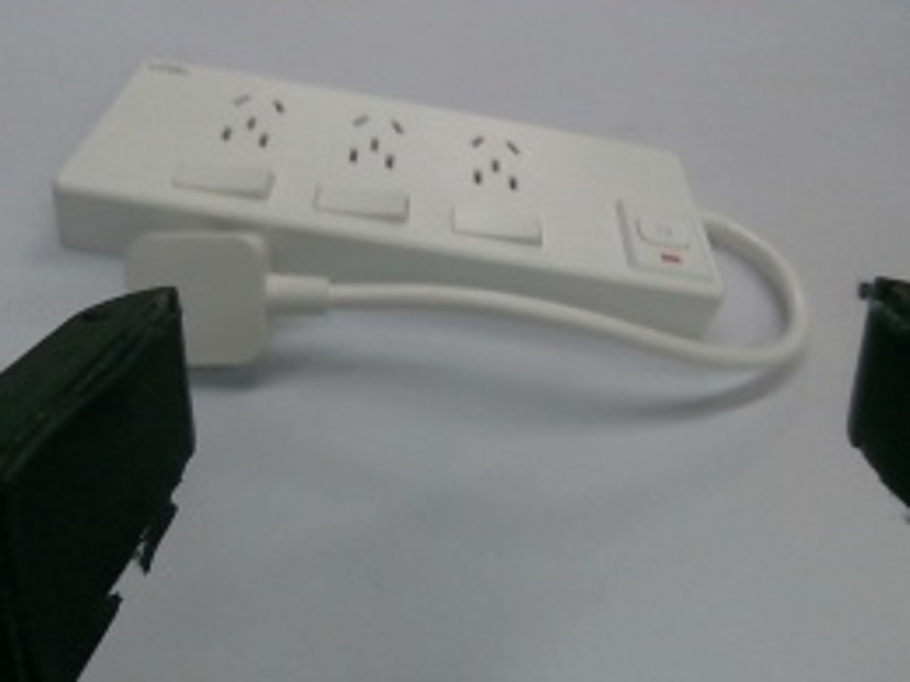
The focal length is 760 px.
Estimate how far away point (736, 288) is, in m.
0.286
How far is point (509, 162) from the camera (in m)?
0.278
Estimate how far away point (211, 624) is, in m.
0.166
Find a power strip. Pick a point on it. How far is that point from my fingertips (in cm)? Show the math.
Where the fingertips would meet: at (506, 323), depth ≈ 11.4 cm
Power strip: at (400, 194), depth ≈ 24.9 cm
Forward = object depth - fingertip depth = 24.9 - 11.4 = 13.5 cm
Right of the fingertips ≈ -2.3 cm
Down from the fingertips ≈ -3.3 cm
Straight-line distance = √(forward² + right² + down²) = √(13.5² + (-2.3)² + (-3.3)²) = 14.1 cm
